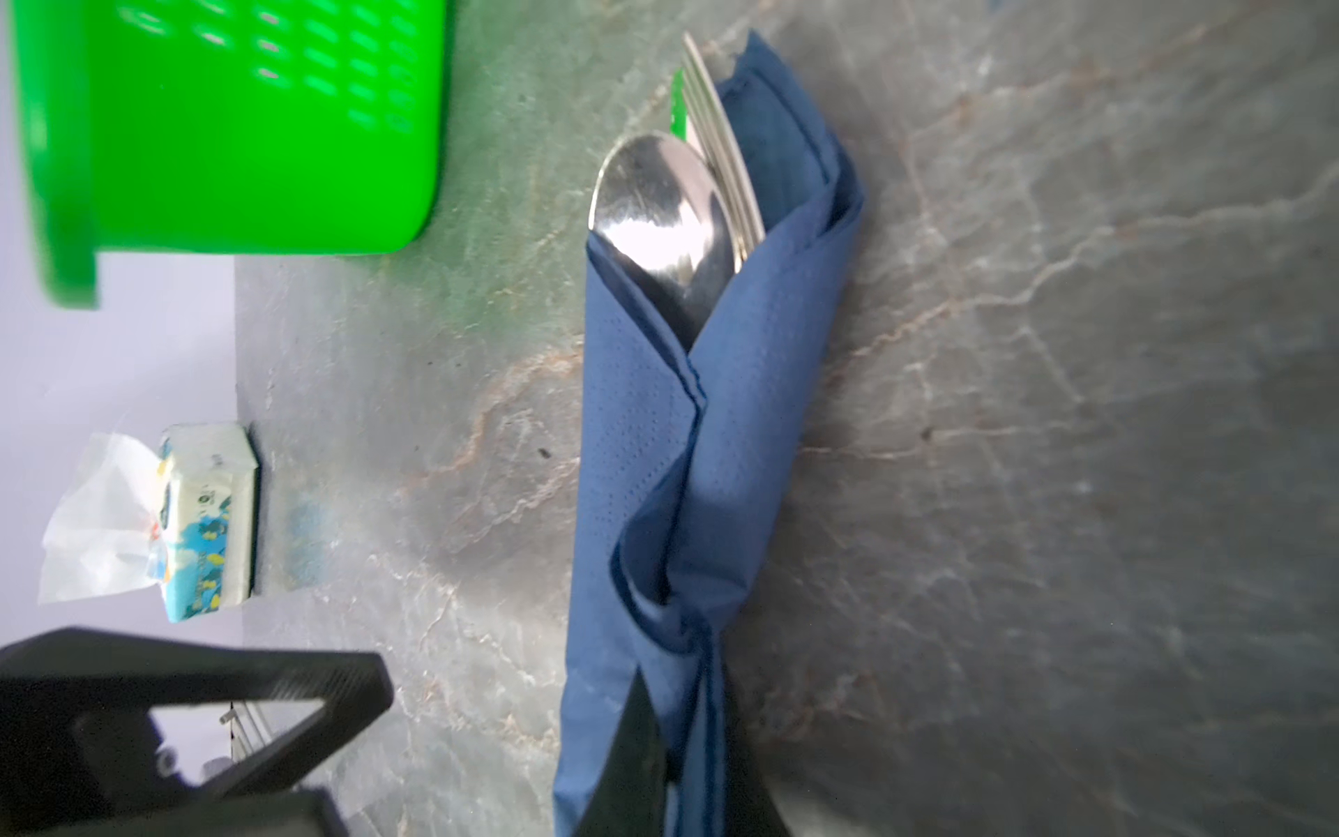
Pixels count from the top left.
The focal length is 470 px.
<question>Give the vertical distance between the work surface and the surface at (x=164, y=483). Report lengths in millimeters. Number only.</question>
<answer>57</answer>
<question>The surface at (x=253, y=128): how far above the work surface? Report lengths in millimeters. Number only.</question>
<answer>61</answer>
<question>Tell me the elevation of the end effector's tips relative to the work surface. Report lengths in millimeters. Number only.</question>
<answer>18</answer>
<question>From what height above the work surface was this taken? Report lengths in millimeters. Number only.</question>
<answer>90</answer>
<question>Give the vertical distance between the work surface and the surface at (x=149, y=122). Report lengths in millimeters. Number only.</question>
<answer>81</answer>
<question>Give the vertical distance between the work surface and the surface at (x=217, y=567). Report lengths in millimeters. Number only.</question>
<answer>27</answer>
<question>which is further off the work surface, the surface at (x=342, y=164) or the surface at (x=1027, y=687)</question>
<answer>surface at (x=342, y=164)</answer>
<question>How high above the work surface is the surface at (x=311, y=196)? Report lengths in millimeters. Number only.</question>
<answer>45</answer>
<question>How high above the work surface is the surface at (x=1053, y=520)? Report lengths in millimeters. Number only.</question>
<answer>0</answer>
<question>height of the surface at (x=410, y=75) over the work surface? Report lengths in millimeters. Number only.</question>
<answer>18</answer>
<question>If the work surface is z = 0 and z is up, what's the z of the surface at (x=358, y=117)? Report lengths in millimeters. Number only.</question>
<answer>34</answer>
